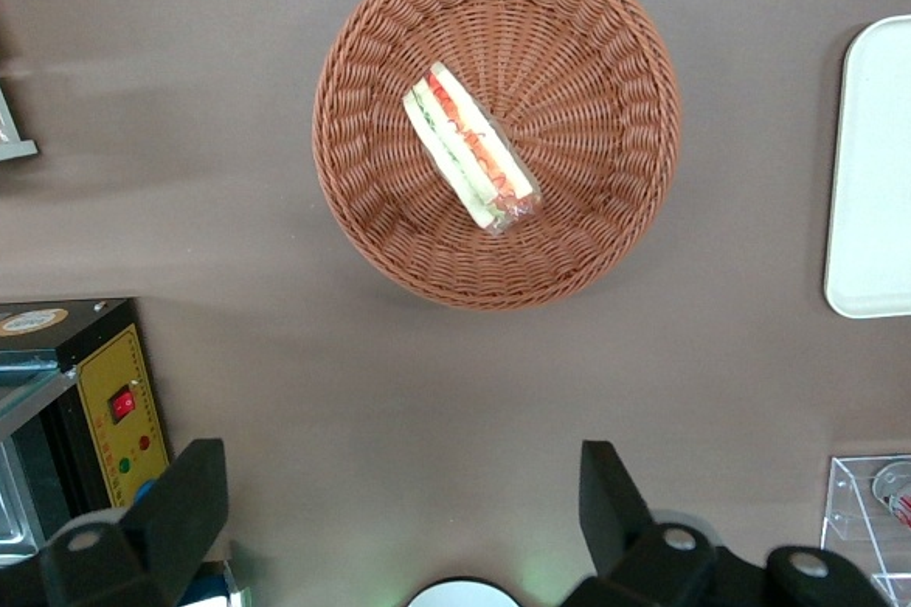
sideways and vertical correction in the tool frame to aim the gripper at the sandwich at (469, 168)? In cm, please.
2.6cm to the right, then 6.9cm up.
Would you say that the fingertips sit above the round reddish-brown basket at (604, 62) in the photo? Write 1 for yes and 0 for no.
0.
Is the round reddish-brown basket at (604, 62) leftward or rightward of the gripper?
Right.
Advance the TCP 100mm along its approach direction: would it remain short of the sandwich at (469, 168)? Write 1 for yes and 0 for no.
1
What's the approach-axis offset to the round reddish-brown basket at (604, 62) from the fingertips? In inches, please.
Approx. 14.3in.
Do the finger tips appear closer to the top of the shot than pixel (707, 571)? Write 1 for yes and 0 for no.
1.
